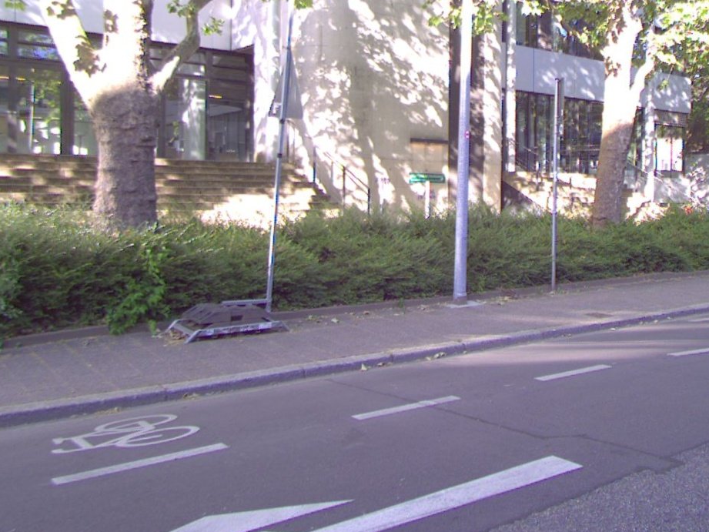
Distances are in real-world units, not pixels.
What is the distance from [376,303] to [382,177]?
10.0 metres

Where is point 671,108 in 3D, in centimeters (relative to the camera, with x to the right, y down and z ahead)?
(1509, -713, 3448)

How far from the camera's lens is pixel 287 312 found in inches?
365

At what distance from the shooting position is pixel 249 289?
905 centimetres

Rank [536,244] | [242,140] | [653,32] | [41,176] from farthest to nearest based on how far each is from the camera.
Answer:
1. [242,140]
2. [41,176]
3. [653,32]
4. [536,244]

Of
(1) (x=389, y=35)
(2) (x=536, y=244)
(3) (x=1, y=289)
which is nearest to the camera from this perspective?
(3) (x=1, y=289)

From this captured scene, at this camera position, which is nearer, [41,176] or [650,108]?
[41,176]

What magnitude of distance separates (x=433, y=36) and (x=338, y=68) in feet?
10.1

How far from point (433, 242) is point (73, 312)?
511 centimetres

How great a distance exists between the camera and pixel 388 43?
19419 millimetres

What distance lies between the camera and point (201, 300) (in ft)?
28.7

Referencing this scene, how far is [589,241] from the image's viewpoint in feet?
42.5

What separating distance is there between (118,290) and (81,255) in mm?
538

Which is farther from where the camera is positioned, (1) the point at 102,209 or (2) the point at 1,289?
(1) the point at 102,209

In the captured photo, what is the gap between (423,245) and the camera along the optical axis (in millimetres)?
11240

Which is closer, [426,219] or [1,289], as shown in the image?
[1,289]

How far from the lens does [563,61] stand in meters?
29.9

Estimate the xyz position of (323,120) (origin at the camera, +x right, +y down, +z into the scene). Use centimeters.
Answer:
(-75, -349, 1905)

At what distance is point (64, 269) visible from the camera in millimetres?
7952

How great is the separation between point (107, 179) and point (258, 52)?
12744mm

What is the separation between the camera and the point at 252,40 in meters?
21.1

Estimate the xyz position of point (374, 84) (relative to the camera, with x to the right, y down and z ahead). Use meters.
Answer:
(0.53, -4.46, 19.29)

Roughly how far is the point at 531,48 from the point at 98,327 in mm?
24453
